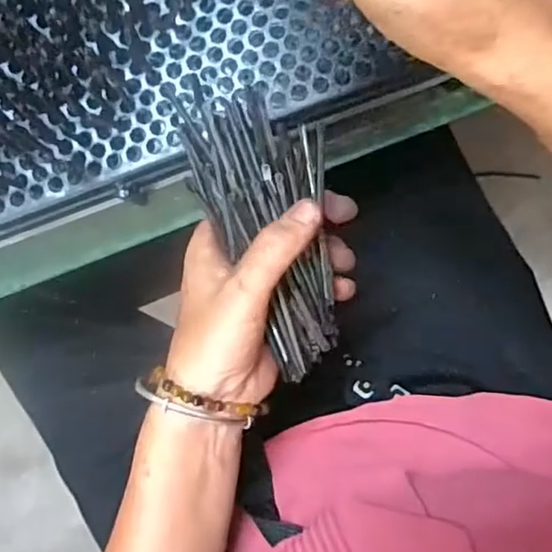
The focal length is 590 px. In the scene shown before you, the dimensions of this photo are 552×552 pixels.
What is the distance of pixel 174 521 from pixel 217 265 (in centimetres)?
13.2

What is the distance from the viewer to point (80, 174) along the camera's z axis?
1.026 feet

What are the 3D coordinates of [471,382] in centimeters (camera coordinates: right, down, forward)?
(13.1, 7.3, 44.7)

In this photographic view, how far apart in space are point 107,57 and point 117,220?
0.13 meters

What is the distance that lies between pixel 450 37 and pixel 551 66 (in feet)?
0.12

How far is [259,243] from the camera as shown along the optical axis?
0.913 feet

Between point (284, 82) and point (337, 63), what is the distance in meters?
0.03

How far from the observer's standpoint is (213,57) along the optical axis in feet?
1.02

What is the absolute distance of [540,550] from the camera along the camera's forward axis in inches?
9.91

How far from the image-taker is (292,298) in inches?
12.30

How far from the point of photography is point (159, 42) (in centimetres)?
31.0

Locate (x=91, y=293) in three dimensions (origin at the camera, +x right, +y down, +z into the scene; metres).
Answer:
(-0.169, 0.014, 0.512)

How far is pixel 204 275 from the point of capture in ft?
0.98

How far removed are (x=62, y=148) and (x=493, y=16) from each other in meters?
0.21

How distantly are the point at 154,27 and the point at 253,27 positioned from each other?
0.174 feet

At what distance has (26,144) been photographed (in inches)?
12.14

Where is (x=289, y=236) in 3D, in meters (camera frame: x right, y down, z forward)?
(0.003, -0.019, 0.279)

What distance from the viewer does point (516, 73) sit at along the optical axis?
0.24 meters
